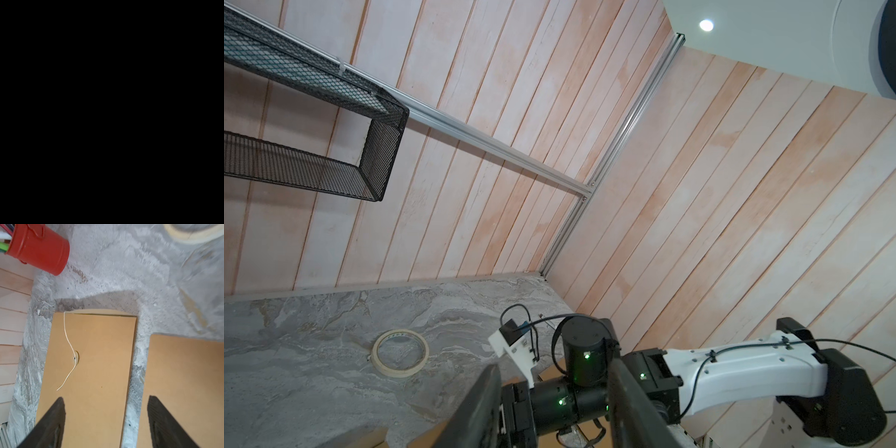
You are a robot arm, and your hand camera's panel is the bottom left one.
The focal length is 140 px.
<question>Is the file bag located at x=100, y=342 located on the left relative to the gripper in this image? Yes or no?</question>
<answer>Yes</answer>
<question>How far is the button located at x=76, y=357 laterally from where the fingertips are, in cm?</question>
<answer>6.2 cm to the left</answer>
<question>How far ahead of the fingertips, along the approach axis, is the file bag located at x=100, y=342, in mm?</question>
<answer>Roughly 131 mm</answer>
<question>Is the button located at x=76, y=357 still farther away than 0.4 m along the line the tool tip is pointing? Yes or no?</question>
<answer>No</answer>
